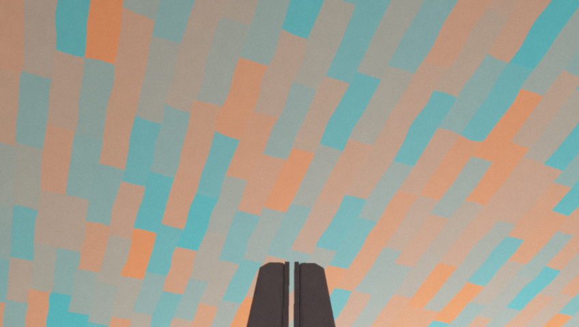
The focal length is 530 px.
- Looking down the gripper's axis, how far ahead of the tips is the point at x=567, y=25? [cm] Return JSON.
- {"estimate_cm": 14.0}
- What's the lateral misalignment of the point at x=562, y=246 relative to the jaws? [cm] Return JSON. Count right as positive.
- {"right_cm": 16.2}
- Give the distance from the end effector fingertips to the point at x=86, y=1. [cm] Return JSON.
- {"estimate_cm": 15.8}
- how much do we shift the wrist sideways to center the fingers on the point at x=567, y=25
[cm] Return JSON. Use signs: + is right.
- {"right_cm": 11.9}
